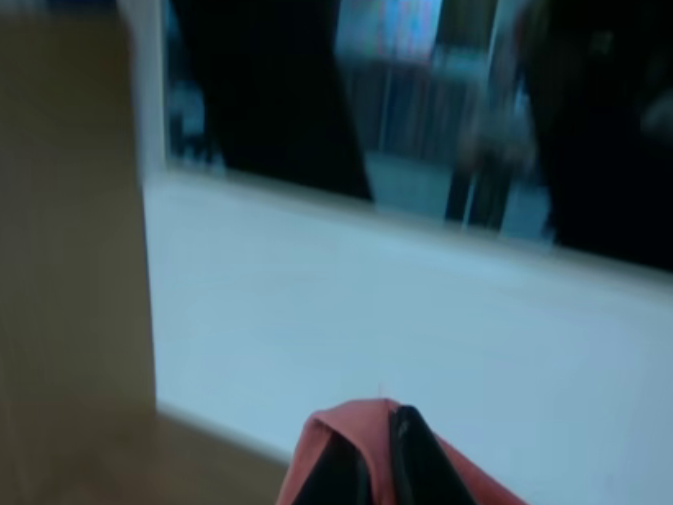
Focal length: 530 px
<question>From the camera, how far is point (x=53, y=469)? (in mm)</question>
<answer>692 millimetres.</answer>
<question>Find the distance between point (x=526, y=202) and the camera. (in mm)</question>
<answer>547 millimetres.</answer>
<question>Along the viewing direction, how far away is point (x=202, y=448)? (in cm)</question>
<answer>78.5 centimetres.</answer>
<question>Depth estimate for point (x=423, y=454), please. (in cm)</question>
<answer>7.2 centimetres.</answer>
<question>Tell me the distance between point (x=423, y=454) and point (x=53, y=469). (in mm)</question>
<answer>758 millimetres.</answer>
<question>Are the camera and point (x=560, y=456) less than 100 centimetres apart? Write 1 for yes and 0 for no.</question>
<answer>1</answer>
